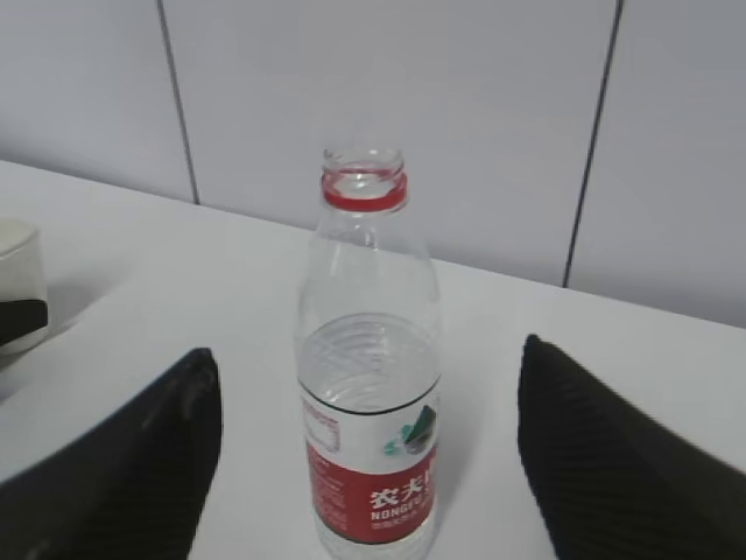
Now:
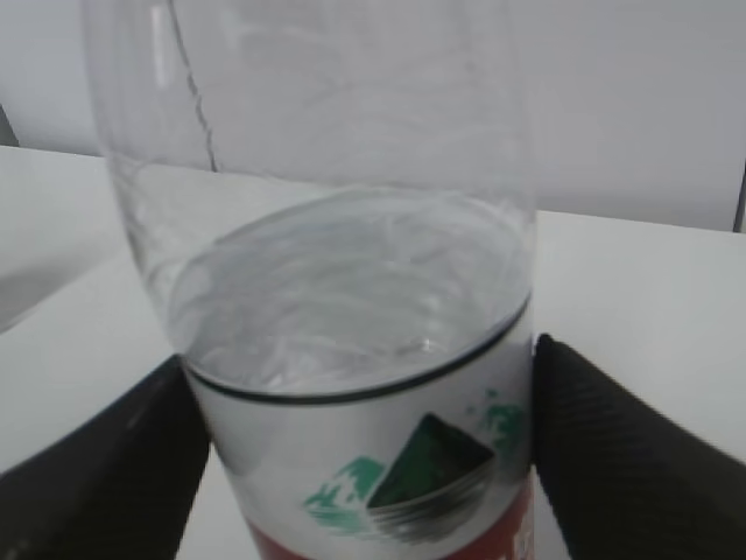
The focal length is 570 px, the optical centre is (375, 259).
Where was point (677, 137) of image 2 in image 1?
[540, 228]
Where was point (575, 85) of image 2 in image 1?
[483, 188]
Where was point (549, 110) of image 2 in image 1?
[466, 200]
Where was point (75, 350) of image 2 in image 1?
[145, 342]
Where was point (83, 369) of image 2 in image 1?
[156, 356]
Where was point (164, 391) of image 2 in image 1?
on the gripper
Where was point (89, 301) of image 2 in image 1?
[141, 306]
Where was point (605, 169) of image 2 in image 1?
[498, 240]
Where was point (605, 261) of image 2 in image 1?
[493, 302]
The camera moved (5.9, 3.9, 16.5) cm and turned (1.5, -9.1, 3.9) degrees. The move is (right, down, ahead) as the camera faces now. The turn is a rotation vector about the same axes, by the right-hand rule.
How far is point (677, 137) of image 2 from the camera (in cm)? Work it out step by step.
Same point in image 1: (540, 228)
Lens distortion: small
With the camera's turn undone = (540, 228) rotated by (-1.5, 9.1, -3.9) degrees = (641, 226)
Shift in y = 226 - 137 = 89 px
Pixels from centre = 226 - 259 = -33 px
Depth = (focal length * move down - pixels from centre * move ahead) / shift = (570 * 3.9 - (-33) * 16.5) / 89 = (2223 - (-544.5)) / 89 = 2767.5 / 89 = 31.1 cm
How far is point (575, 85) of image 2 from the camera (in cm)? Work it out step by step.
Same point in image 1: (483, 188)
Lens distortion: small
With the camera's turn undone = (483, 188) rotated by (-1.5, 9.1, -3.9) degrees = (575, 190)
Shift in y = 190 - 85 = 105 px
Pixels from centre = 190 - 259 = -69 px
Depth = (focal length * move down - pixels from centre * move ahead) / shift = (570 * 3.9 - (-69) * 16.5) / 105 = (2223 - (-1138.5)) / 105 = 3361.5 / 105 = 32.0 cm
